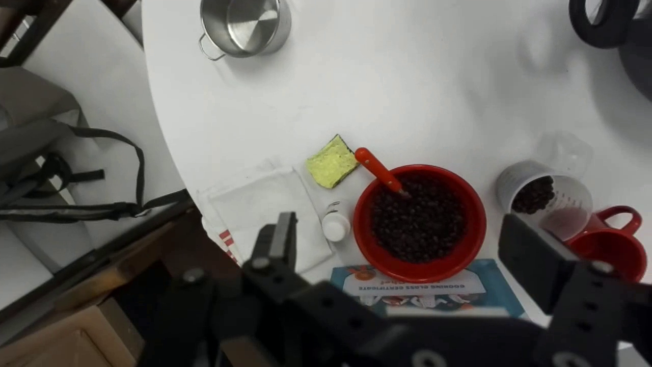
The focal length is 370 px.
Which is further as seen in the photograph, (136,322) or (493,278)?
(136,322)

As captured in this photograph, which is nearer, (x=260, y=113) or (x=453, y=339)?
(x=453, y=339)

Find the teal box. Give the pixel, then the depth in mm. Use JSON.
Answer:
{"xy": [428, 288], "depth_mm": 460}

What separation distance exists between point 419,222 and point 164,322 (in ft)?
1.418

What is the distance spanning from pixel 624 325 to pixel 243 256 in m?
0.532

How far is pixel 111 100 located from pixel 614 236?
83.5 cm

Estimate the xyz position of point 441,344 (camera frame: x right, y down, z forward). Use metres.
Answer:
(0.025, 0.035, 0.081)

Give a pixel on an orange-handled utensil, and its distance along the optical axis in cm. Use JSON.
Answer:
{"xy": [378, 169], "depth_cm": 42.2}

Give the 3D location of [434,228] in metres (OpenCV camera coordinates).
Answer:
(0.141, 0.057, 0.490)

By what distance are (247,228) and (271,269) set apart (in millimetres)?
476

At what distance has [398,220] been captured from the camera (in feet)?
1.621

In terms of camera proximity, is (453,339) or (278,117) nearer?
(453,339)

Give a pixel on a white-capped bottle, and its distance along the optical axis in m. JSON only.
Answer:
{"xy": [336, 225], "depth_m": 0.464}

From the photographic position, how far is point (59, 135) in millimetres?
735

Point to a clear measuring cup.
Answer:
(514,177)

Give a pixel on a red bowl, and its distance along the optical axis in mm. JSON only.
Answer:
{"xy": [474, 225], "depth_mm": 461}

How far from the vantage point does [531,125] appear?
0.459 meters

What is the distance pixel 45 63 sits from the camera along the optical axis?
723 millimetres

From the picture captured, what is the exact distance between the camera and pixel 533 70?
0.441 metres

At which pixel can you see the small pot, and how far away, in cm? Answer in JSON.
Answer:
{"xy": [245, 28], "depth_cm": 49.7}

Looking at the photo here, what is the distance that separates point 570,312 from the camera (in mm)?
89

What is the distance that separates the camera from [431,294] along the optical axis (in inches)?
17.50

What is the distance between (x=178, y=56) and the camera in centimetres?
52.7
